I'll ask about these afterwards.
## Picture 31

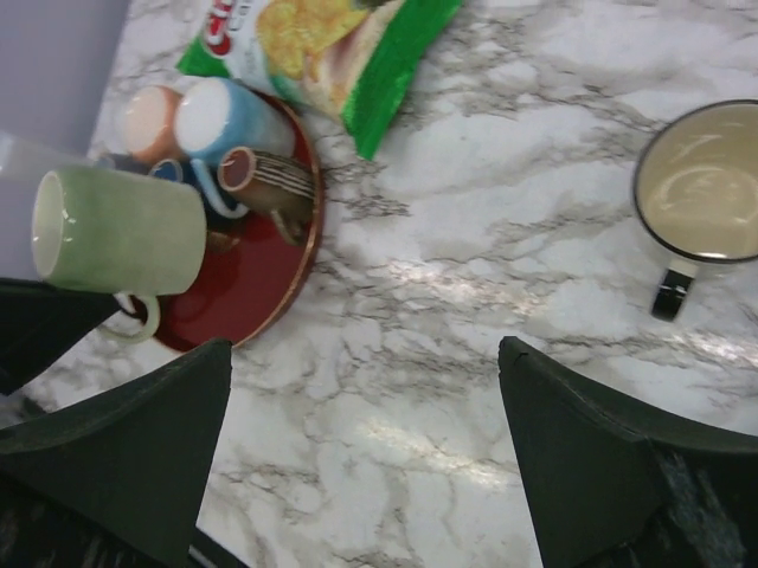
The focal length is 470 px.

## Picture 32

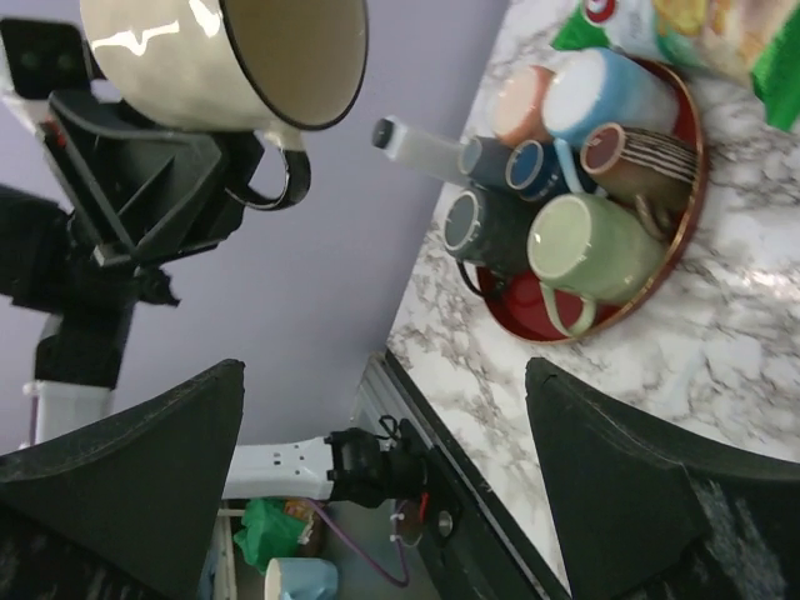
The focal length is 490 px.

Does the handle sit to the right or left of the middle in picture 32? right
